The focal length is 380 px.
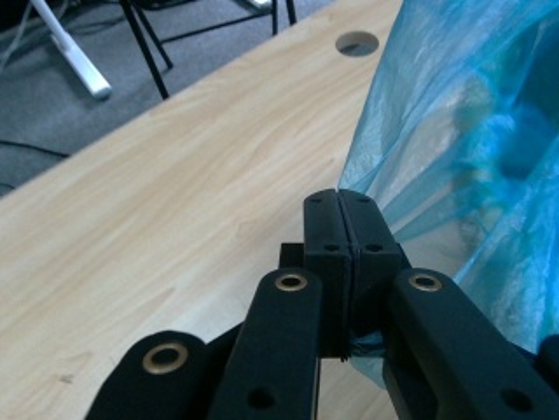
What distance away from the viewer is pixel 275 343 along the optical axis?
59 millimetres

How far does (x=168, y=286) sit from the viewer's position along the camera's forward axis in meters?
0.303

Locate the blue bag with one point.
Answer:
(540, 175)

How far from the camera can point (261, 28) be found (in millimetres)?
1508

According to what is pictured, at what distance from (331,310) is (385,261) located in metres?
0.016

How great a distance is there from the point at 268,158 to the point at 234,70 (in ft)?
0.461

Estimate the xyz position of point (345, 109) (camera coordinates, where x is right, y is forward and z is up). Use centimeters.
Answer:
(6.6, 38.0, 10.1)

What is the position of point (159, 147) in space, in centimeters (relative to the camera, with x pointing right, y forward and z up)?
(-11.9, 38.6, 6.2)

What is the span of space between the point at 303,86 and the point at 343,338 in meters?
0.361

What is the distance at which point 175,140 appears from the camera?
389mm

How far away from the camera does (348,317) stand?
0.273 feet

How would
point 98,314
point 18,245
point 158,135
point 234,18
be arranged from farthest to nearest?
point 234,18, point 158,135, point 18,245, point 98,314

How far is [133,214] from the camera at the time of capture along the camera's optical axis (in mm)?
345

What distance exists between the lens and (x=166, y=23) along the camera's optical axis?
1.613 metres

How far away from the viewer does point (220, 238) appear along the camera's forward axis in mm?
319

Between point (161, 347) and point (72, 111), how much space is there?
1587mm

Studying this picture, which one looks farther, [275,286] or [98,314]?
[98,314]

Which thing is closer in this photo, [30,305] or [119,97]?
[30,305]
